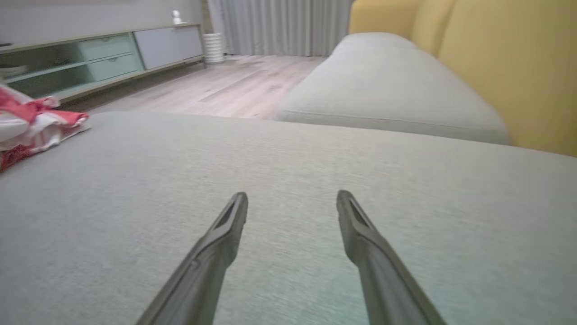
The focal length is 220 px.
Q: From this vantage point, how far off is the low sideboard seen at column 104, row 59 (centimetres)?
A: 168.6 centimetres.
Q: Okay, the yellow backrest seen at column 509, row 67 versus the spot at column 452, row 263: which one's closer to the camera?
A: The spot at column 452, row 263.
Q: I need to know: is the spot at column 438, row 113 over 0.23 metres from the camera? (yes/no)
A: Yes.
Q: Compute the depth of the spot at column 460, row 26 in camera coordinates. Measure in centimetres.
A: 94.0 centimetres.
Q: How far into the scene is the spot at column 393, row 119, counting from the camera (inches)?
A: 19.2 inches.
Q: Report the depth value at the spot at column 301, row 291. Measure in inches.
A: 5.7 inches.
